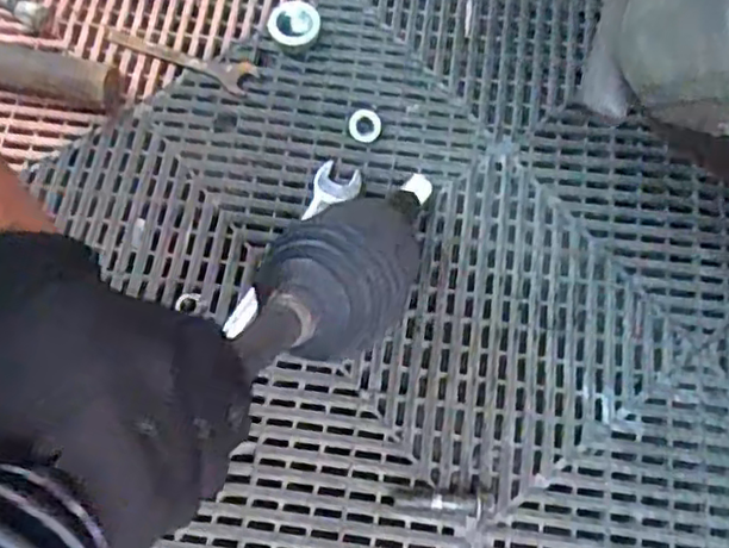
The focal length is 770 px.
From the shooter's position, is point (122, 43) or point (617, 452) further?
point (122, 43)

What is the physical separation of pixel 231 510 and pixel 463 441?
0.510 feet

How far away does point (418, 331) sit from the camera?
530 mm

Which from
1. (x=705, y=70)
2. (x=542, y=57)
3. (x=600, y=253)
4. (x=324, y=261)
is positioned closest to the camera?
(x=705, y=70)

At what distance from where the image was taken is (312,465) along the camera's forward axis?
49.6cm

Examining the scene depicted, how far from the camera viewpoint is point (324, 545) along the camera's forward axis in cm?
47.7

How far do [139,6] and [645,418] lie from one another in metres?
0.50

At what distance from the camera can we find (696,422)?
1.668ft

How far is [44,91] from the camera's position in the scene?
58.4 cm

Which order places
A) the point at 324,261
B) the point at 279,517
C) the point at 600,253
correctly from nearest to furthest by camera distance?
the point at 324,261
the point at 279,517
the point at 600,253

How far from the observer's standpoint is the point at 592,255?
0.56 metres

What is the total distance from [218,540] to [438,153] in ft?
1.03

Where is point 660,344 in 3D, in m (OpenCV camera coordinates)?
(0.202, 0.048, 0.527)

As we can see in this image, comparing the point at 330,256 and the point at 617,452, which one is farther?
the point at 617,452

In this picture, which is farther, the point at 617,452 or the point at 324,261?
the point at 617,452

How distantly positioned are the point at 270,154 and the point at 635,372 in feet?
0.99

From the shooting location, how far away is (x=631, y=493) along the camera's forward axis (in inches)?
19.34

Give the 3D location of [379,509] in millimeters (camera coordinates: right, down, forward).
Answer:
(9, 148, 486)

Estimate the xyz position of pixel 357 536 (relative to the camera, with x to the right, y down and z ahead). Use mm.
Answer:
(-4, 163, 479)

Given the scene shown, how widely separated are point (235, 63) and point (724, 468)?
45.5cm

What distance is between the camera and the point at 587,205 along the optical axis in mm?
567

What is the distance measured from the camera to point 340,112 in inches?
23.26

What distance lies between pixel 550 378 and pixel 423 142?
20.1 cm
